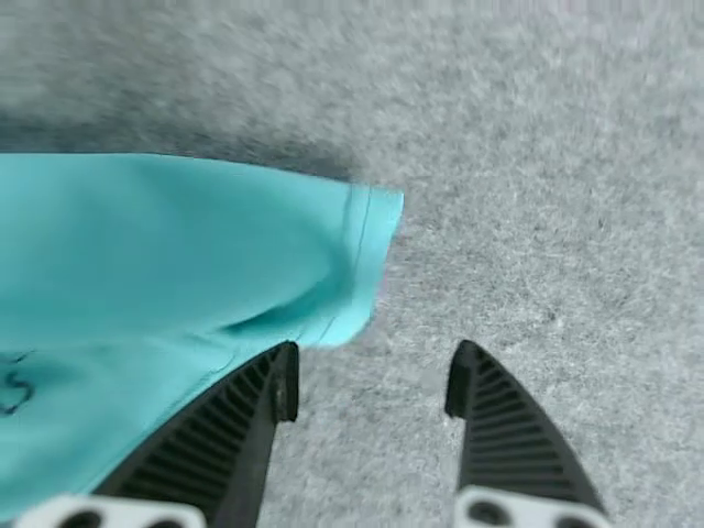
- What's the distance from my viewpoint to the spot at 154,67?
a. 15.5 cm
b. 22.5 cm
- b
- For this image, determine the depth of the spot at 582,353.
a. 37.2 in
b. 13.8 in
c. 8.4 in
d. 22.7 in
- c
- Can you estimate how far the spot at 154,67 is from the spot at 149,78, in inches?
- 0.2 in
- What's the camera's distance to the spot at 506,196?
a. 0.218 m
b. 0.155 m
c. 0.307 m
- a
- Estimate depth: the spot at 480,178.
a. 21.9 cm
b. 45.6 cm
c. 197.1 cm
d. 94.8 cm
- a
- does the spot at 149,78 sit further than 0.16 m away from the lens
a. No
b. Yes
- b
